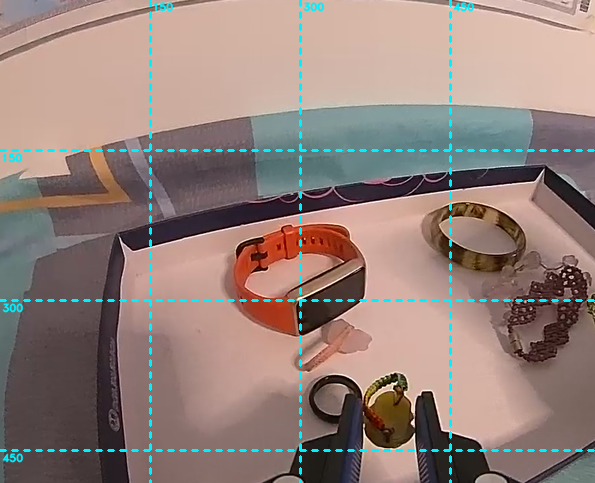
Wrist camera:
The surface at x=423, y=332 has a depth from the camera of 0.189 m.
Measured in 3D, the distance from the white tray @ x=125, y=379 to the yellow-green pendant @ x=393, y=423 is 0.117 m.
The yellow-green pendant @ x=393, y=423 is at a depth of 0.117 m.
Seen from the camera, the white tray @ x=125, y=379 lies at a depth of 0.165 m.
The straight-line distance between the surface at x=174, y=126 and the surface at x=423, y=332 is 0.230 m.
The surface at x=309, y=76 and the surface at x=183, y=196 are 0.129 m apart.
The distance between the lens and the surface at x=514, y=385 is 0.161 m.
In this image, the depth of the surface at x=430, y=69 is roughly 0.311 m.
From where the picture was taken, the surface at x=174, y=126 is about 0.297 m away.
